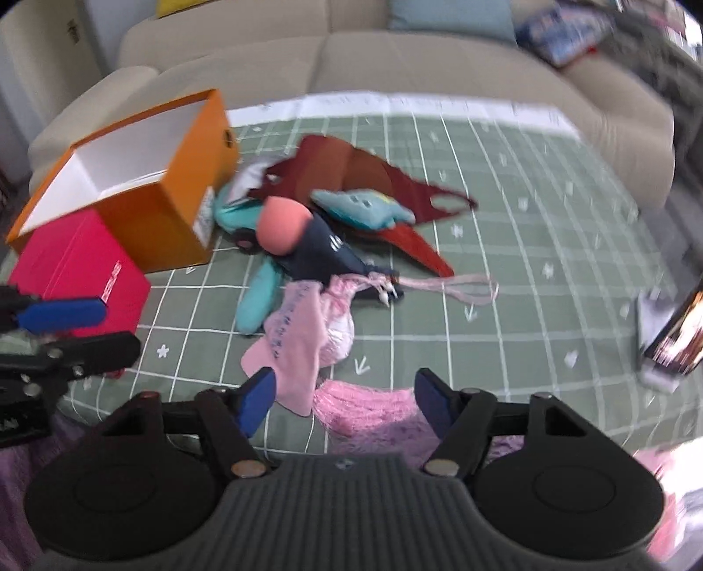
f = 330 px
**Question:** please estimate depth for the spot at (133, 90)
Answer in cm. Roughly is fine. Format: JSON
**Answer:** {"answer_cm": 84}

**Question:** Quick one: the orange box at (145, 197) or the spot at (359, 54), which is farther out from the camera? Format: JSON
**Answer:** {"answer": "spot at (359, 54)"}

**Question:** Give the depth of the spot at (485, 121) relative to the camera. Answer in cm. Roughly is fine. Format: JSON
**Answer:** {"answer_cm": 45}

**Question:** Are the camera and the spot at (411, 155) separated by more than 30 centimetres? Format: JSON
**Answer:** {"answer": true}

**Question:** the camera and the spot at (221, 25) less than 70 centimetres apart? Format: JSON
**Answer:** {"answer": false}

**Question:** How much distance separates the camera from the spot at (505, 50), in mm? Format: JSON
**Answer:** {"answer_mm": 698}

